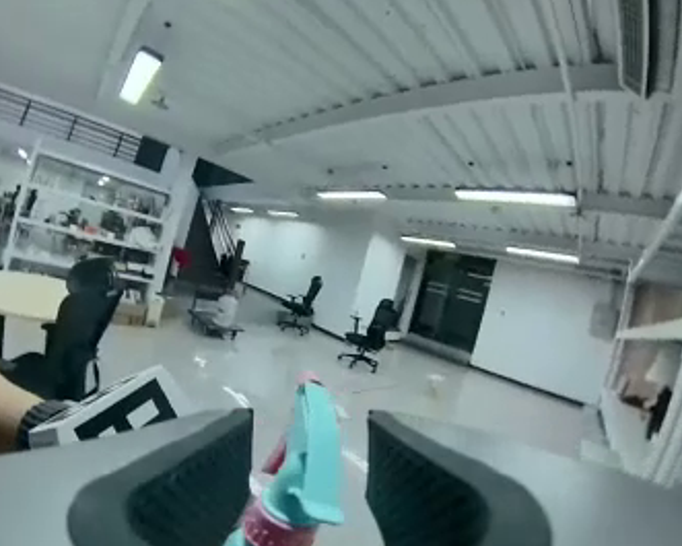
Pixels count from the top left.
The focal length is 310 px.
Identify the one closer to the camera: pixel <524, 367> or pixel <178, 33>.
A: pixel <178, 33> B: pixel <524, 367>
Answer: A
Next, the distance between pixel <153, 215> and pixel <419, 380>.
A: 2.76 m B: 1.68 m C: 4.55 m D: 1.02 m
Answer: C
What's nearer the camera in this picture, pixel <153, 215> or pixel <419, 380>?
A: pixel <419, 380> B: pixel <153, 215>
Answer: B
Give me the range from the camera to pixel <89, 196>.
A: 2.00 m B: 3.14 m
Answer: B
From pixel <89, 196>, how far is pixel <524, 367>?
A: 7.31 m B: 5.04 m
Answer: A
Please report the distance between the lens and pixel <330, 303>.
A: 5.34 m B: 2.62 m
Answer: A
